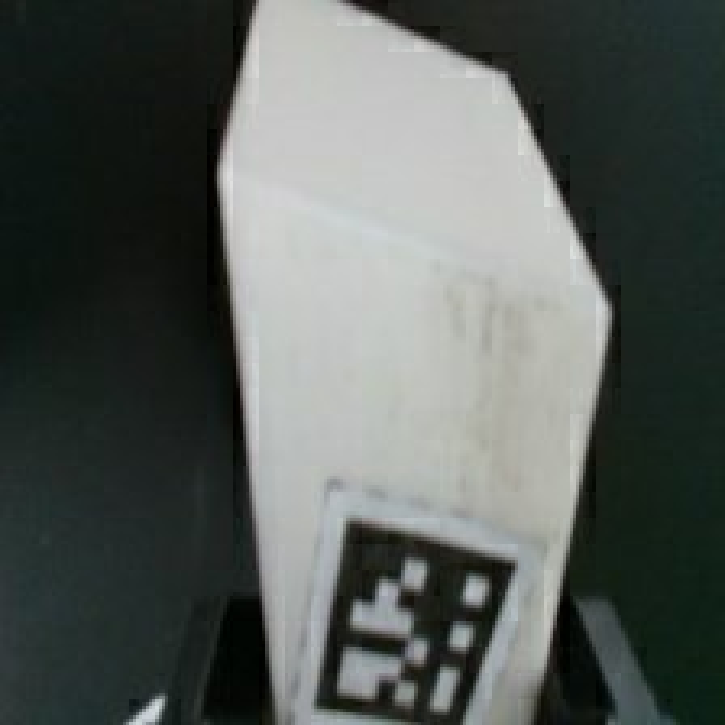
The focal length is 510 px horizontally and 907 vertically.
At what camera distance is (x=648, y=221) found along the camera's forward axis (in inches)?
4.56

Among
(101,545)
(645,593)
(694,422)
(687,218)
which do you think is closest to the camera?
(101,545)

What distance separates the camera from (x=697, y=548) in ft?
0.601

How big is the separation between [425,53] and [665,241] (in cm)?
7.4

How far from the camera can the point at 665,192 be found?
11.5cm

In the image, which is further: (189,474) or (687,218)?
(687,218)

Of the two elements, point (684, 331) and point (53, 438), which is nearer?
point (53, 438)

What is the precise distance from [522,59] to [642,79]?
0.097 ft

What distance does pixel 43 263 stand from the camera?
0.070 meters

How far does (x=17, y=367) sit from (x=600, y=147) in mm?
104

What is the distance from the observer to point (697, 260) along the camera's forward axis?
0.418 feet

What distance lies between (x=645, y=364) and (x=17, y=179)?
0.136 metres

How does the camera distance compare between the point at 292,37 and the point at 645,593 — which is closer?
the point at 292,37

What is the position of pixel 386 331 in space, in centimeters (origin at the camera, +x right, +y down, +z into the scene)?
(0.2, -0.2, 5.6)

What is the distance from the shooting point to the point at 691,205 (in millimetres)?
119

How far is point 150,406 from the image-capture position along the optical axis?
83 mm

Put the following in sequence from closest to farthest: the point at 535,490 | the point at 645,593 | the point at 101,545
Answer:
1. the point at 535,490
2. the point at 101,545
3. the point at 645,593

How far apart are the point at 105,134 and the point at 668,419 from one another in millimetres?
146

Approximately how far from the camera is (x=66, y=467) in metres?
0.081

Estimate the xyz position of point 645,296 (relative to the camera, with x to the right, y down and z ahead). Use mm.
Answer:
(67, -8, 124)

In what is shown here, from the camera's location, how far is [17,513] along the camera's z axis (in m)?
0.081

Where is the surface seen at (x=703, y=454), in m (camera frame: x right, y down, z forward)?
(0.106, 0.017, 0.162)

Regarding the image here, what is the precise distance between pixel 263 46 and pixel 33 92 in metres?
0.029
